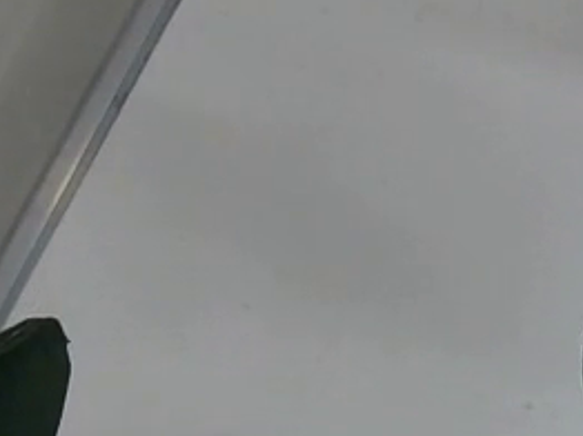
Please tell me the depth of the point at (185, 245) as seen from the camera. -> 345 mm.
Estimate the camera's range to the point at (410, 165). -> 339 mm.
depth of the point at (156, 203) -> 353 mm.
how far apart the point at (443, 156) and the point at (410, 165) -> 13 mm.
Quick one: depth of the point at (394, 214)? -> 333 mm.
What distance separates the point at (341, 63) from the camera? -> 361 mm.
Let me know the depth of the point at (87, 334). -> 339 mm.
